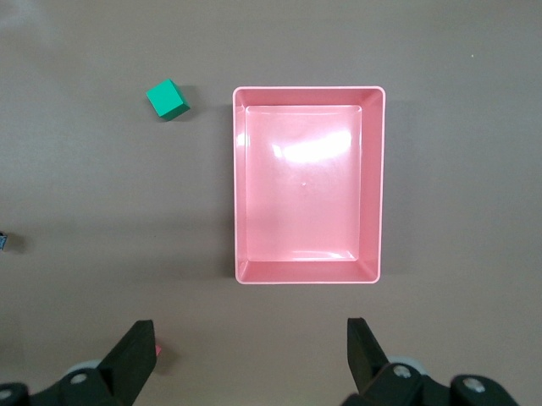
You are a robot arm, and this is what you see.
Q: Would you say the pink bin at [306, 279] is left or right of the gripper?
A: Right.
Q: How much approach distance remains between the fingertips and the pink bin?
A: 38.4 centimeters.
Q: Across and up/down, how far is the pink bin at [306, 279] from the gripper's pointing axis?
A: 7.2 centimeters to the right, 11.4 centimeters down.
